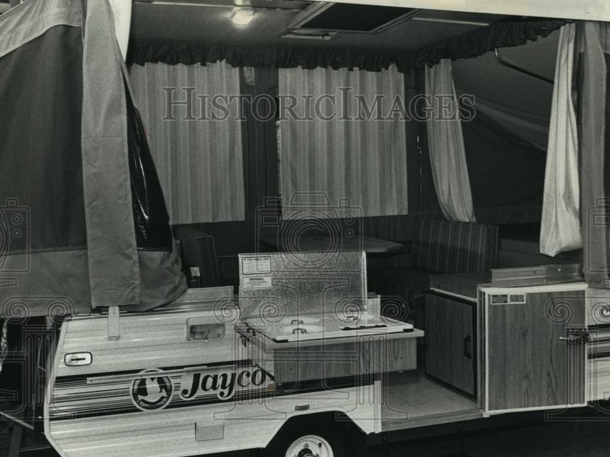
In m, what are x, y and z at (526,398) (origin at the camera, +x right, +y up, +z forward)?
(1.20, -0.92, 3.90)

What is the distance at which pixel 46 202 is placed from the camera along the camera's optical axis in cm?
323

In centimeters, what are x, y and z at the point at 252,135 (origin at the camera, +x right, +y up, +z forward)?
(-44, 78, 607)

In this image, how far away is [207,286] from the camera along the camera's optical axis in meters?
4.00

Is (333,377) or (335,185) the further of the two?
(335,185)

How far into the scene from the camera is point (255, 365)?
3.47 meters

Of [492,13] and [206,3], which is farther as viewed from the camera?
[206,3]

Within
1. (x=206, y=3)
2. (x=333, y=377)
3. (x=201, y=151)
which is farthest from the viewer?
(x=201, y=151)

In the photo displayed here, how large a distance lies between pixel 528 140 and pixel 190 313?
13.0 ft

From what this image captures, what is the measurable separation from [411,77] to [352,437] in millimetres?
3614

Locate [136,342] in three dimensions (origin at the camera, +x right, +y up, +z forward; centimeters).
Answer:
(-78, -52, 332)

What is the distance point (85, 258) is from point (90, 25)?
104 cm

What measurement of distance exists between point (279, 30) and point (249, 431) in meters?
3.02

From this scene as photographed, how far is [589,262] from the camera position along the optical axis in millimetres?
4024

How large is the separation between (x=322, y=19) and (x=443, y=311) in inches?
79.4

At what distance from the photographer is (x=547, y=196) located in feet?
13.6

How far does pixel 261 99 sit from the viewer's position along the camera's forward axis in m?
6.06

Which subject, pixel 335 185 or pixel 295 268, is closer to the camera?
pixel 295 268

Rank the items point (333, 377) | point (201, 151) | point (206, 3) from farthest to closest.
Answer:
1. point (201, 151)
2. point (206, 3)
3. point (333, 377)

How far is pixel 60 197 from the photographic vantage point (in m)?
3.24

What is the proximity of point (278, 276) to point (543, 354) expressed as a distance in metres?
1.51

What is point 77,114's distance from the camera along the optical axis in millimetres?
3263

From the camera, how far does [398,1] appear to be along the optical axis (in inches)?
141
